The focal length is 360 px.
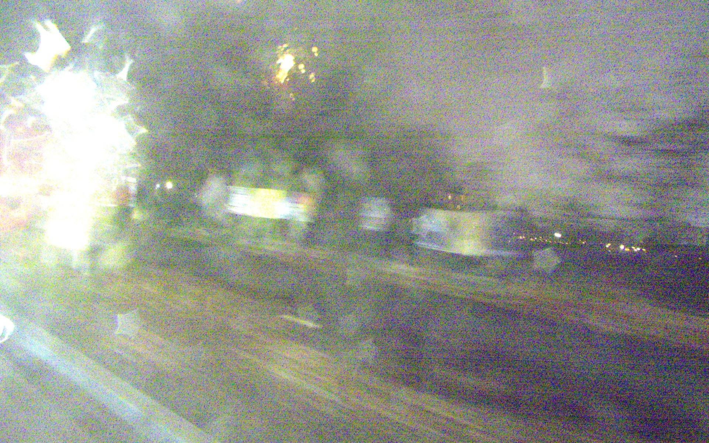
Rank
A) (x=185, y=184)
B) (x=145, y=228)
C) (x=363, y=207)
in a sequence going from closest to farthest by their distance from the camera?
(x=363, y=207), (x=185, y=184), (x=145, y=228)

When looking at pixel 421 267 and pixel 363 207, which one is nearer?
pixel 363 207

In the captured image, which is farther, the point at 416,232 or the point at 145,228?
the point at 145,228

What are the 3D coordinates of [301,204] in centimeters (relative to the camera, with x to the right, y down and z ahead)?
(-154, -72, 1025)

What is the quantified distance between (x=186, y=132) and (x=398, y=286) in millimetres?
8506

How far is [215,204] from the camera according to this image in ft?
41.2

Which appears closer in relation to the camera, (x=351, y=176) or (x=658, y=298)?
(x=351, y=176)

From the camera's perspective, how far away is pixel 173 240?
38.7 feet

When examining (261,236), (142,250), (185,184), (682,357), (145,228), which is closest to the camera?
(682,357)

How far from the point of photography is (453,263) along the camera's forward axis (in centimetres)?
790

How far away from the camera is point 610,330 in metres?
5.89

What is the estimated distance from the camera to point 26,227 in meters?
11.0

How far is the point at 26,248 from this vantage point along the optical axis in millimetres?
7711

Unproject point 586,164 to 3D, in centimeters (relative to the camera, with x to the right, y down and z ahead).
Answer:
(457, -128, 724)

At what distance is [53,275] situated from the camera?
572 cm

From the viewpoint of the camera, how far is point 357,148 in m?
3.18

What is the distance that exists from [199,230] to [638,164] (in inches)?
487

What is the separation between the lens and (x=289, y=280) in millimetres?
7445

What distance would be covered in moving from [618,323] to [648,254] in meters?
1.52

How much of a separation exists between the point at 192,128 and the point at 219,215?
2803 millimetres

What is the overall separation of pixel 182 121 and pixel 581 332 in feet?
40.0

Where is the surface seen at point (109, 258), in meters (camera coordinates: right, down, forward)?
(-5.15, 0.55, 7.60)

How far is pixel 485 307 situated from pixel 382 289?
201 cm
